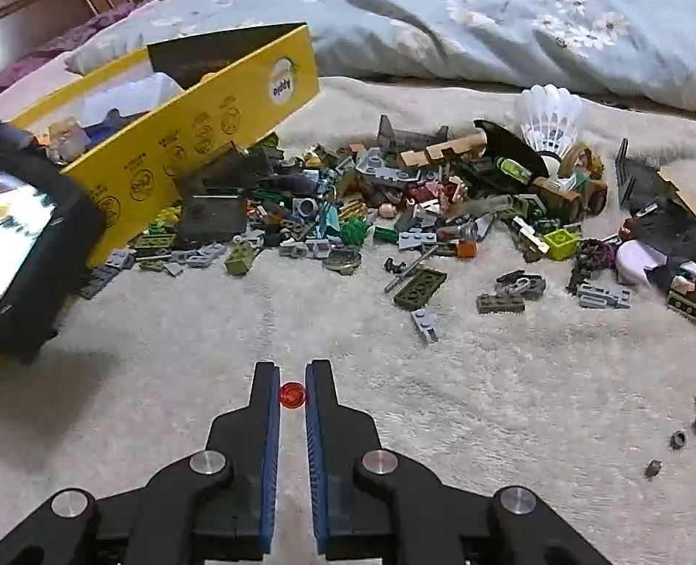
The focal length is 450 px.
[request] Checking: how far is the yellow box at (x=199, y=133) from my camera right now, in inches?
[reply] 14.5in
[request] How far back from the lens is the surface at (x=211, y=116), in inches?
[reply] 14.9in
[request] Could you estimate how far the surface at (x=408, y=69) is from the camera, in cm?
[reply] 49.3cm
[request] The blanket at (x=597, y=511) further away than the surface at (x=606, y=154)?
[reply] no
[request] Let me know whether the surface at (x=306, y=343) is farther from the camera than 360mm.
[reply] no
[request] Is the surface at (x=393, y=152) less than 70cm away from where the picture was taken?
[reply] yes
